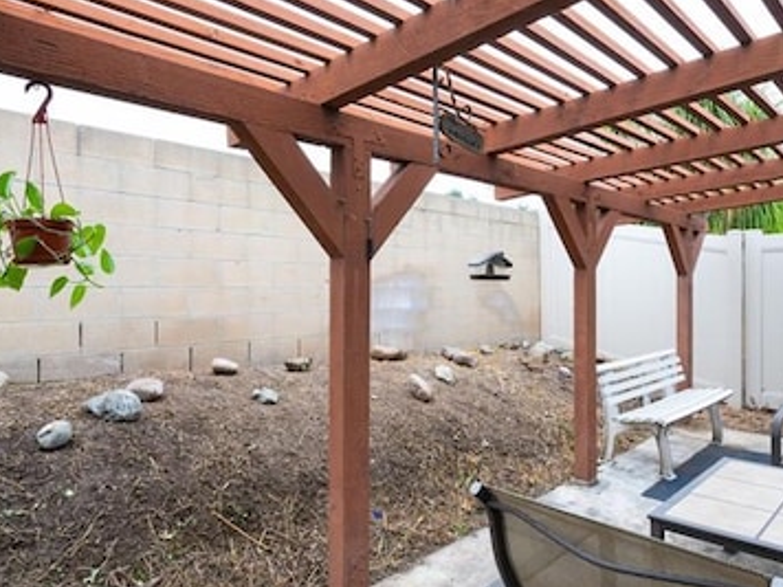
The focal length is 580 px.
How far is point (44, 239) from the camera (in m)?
1.86
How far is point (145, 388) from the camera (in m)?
3.51
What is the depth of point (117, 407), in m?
3.21
